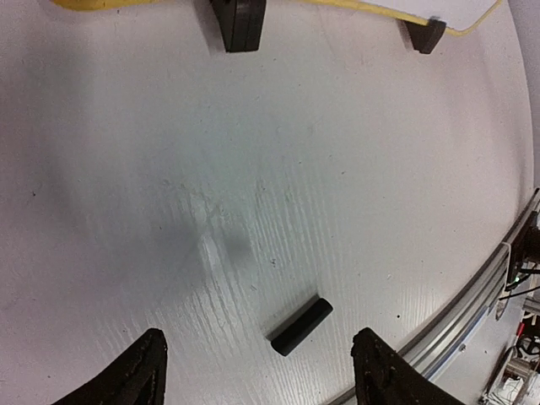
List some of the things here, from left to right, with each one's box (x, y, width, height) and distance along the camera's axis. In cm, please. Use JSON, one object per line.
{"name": "black cylinder", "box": [271, 298, 62, 58], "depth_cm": 15.4}
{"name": "metal rail", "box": [328, 189, 212, 216], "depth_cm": 23.8}

